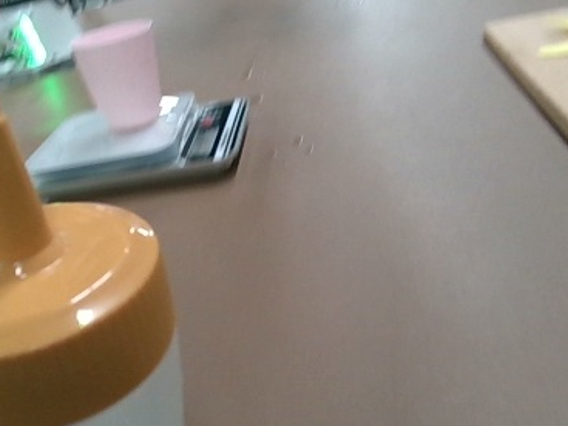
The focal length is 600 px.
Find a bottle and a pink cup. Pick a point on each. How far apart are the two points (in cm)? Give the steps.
Bottle: at (33, 327), depth ≈ 9.4 cm
Pink cup: at (114, 54), depth ≈ 51.0 cm
Offset in the image plane ≈ 17.6 cm
Depth offset = 51.0 - 9.4 = 41.6 cm
Distance = √(offset in the image plane² + depth offset²) = √(17.6² + 41.6²) = 45.2 cm
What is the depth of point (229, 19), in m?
1.09
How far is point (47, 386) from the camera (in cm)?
9.4
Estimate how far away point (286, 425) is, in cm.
26.9
